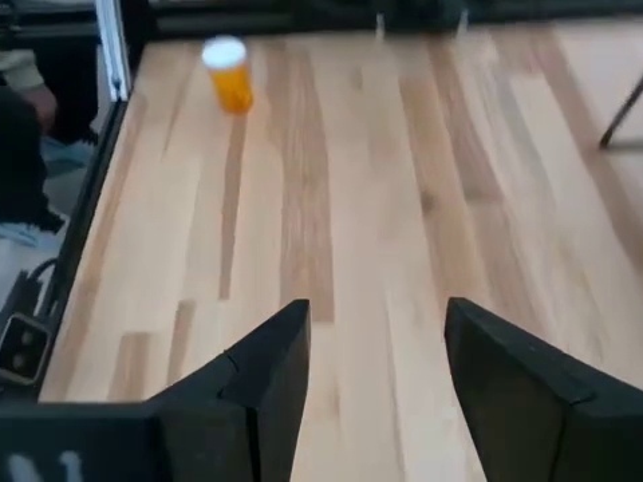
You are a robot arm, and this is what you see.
What is the lateral distance, with direction, from the gripper tips to the white cap at pixel column 224, row 51? In m, please.
Answer: Left by 0.131 metres
up/down in my cam frame to face the white cap at pixel column 224, row 51
Answer: Up
